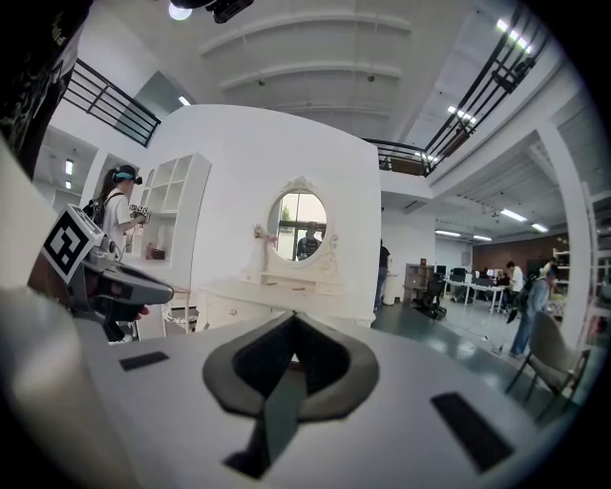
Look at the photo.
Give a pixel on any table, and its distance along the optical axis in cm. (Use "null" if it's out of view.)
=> (272, 287), 94.6 centimeters
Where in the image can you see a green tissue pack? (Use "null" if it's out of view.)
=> null
